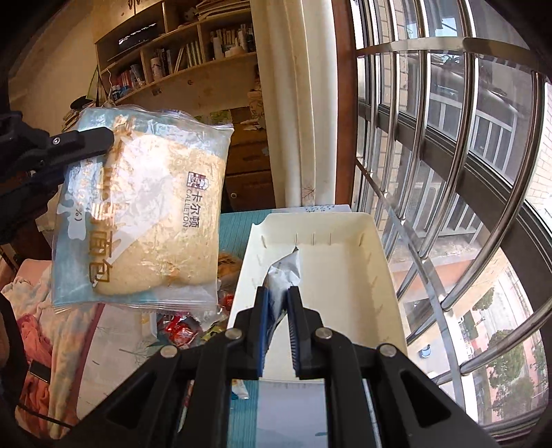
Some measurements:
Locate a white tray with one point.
(383, 275)
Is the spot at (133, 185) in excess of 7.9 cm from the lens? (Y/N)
Y.
